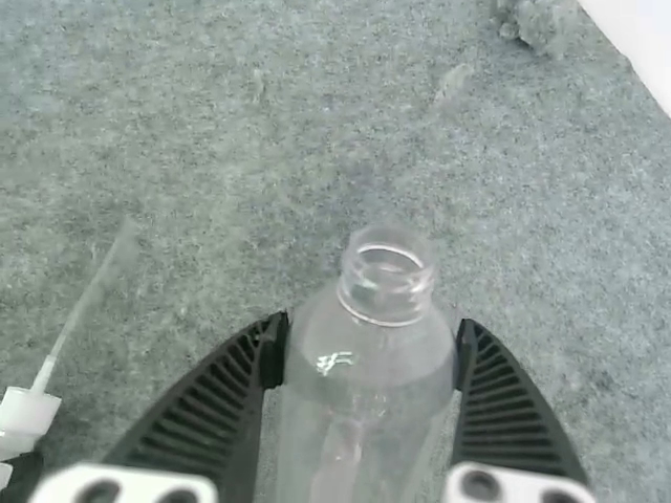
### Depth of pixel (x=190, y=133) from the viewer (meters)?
Looks like 0.294 m.

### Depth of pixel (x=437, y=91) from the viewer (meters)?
Looks like 0.348 m.

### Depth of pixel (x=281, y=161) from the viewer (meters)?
Looks like 0.299 m.

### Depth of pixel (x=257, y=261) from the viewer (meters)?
Looks like 0.273 m.

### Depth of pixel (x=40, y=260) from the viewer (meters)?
Looks like 0.250 m.

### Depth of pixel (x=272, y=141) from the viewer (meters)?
Looks like 0.303 m.

